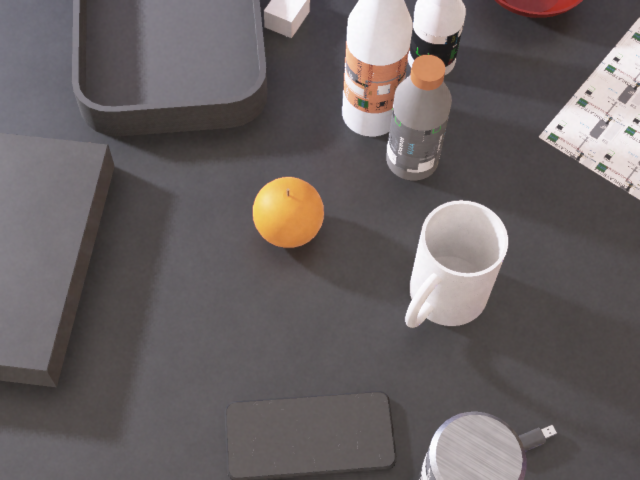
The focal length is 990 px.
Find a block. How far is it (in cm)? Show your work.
Pixel: (286, 15)
Endpoints: (264, 19), (304, 19)
Apparent size = 304 - 264 = 40 px
Real size ≈ 4.4 cm
Depth = focal length · real size / apparent size = 990 · 4.4 / 40 = 108.9 cm
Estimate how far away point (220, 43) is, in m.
1.078
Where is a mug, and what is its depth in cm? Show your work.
Pixel: (460, 250)
Endpoints: (415, 259), (496, 276)
Apparent size = √((496 - 415)² + (276 - 259)²) = 83 px
Real size ≈ 7.2 cm
Depth = focal length · real size / apparent size = 990 · 7.2 / 83 = 85.9 cm
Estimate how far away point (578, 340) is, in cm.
91.9
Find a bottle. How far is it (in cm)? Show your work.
Pixel: (419, 120)
Endpoints: (392, 112), (446, 122)
Apparent size = √((446 - 392)² + (122 - 112)²) = 55 px
Real size ≈ 5.1 cm
Depth = focal length · real size / apparent size = 990 · 5.1 / 55 = 91.8 cm
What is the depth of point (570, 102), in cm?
105.1
